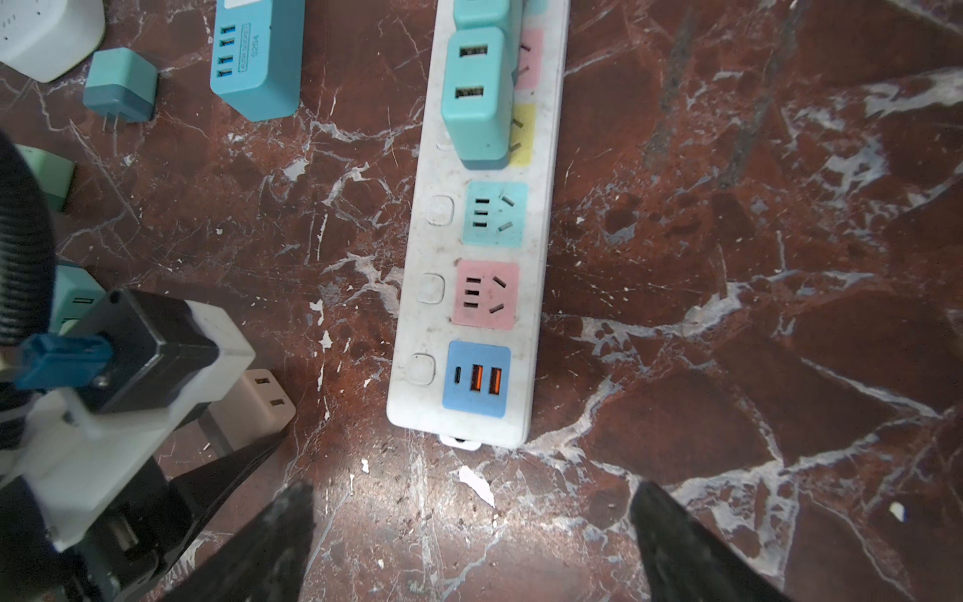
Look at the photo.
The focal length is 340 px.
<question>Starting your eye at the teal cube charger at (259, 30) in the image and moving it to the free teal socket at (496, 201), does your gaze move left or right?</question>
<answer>right</answer>
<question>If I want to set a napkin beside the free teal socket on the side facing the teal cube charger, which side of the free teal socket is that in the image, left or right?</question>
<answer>left</answer>
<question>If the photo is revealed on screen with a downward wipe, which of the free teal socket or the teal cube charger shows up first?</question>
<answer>the teal cube charger</answer>
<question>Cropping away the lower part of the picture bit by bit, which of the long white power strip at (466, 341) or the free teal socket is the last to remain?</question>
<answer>the free teal socket</answer>
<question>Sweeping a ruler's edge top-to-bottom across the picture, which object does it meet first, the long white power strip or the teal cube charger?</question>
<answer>the teal cube charger</answer>
